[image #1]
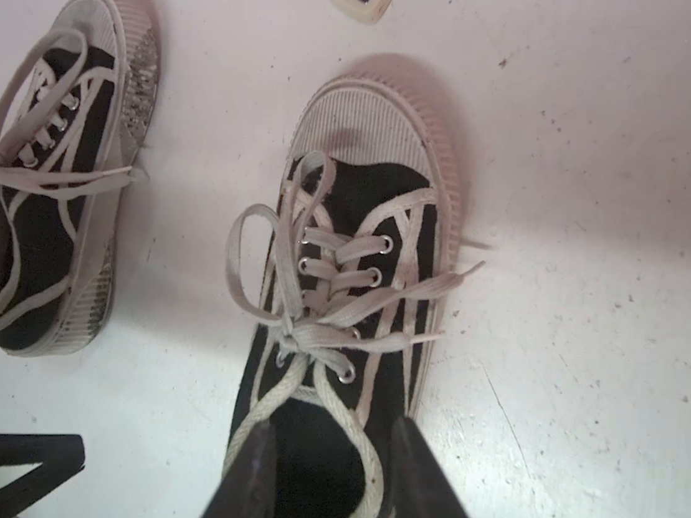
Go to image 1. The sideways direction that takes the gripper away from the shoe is right.
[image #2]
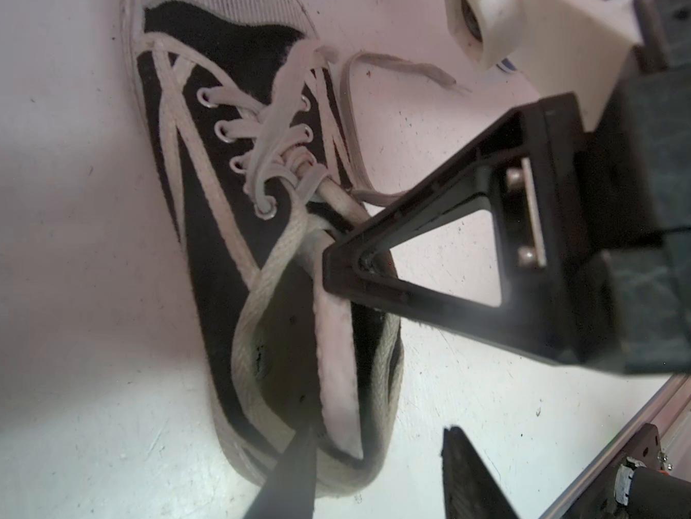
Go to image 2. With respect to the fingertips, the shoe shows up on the left side of the frame.
